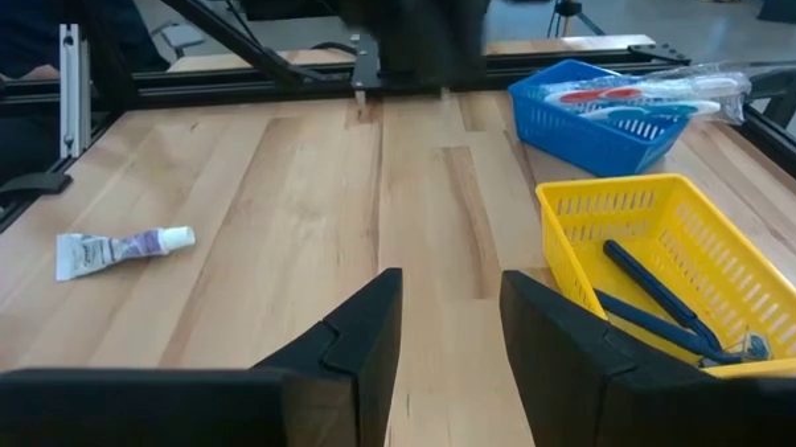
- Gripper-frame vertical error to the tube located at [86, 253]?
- Down: 88 mm.
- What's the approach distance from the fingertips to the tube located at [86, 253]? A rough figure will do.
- ~197 mm.
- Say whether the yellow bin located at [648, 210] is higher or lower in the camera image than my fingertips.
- Higher.
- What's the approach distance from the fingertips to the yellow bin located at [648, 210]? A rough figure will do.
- ~209 mm.
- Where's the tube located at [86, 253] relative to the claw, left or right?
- Left.
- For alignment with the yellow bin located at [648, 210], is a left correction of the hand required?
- No.
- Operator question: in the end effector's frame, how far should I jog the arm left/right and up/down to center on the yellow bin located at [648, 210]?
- Right: 163 mm, down: 58 mm.
